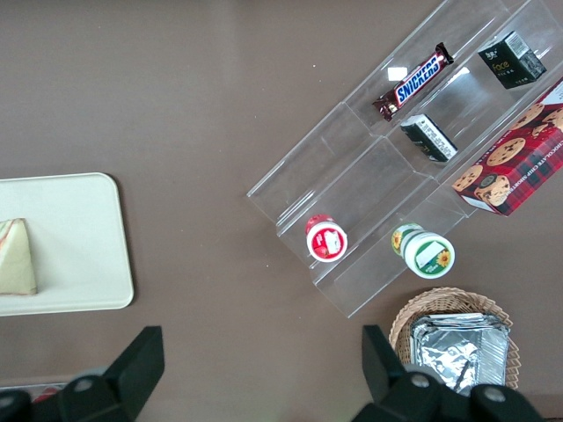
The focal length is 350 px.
point (154, 247) range from camera = 64.3 cm
depth reading for point (293, 52) = 57.8 cm
point (73, 237) depth value = 64.4 cm
point (293, 335) depth = 66.4 cm
